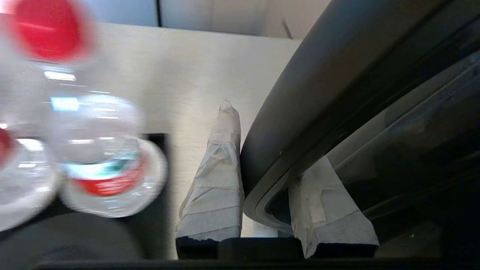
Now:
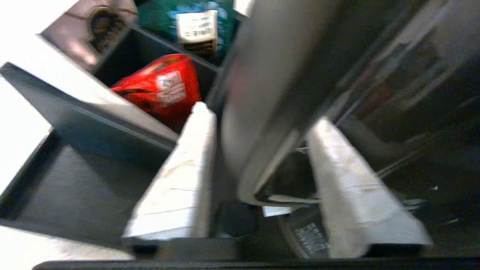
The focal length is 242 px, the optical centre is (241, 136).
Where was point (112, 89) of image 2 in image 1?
out of view
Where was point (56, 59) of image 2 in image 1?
out of view
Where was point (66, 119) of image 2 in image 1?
out of view
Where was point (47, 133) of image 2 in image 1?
out of view
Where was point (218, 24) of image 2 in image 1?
out of view
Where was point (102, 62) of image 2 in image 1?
out of view
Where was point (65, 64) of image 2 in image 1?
out of view
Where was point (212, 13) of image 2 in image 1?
out of view
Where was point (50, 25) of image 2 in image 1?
out of view
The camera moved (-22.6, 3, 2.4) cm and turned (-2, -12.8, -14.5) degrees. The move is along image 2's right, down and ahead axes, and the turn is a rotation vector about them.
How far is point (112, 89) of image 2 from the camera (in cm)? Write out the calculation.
In image 1: out of view, so can't triangulate
Depth ≈ 17.0 cm
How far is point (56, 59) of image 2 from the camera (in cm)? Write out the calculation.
In image 1: out of view, so can't triangulate
Depth ≈ 14.1 cm
